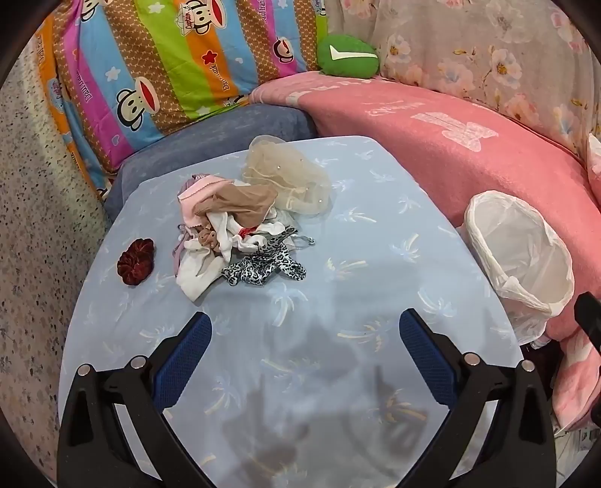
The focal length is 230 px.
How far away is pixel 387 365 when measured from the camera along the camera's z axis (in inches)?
7.44

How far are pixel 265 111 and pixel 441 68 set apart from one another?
86.6 cm

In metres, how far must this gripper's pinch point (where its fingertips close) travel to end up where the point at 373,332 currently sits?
0.12

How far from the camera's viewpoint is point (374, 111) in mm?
543

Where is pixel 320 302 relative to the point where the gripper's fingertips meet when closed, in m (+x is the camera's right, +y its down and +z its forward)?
(0.017, 0.027, 0.113)

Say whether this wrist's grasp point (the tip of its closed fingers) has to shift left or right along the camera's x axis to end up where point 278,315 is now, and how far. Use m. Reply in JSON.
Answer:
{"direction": "left", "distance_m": 0.029}

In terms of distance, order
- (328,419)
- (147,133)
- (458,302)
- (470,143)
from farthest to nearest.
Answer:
(147,133) > (470,143) > (458,302) > (328,419)

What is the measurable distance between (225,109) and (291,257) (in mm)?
982

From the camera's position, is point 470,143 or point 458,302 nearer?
point 458,302

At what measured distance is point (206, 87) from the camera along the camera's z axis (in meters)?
0.76

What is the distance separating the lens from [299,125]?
77.4cm

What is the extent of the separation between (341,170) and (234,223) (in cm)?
24.6

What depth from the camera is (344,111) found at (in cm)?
60.6

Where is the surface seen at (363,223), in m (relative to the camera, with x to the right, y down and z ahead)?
(0.081, -0.030, 0.318)

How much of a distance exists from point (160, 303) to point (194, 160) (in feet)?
1.65

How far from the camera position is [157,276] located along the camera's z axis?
292mm

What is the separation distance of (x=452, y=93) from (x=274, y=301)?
3.944 ft

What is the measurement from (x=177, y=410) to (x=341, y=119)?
0.76 m

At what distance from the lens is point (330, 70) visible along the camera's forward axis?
1.01 metres

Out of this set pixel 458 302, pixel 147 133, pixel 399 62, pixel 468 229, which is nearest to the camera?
pixel 458 302

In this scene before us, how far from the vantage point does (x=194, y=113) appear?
822 millimetres

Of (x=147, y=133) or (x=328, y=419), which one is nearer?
(x=328, y=419)

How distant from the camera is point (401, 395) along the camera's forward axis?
0.17 m

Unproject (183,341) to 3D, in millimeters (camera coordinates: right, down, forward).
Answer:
(-50, 39, 80)

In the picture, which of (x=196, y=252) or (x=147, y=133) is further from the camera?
(x=147, y=133)

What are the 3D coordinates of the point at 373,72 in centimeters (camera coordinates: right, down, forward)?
(38.7, -98.2, 99.9)

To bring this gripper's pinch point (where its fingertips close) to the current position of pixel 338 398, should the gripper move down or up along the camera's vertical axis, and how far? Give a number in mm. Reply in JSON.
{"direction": "down", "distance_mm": 104}
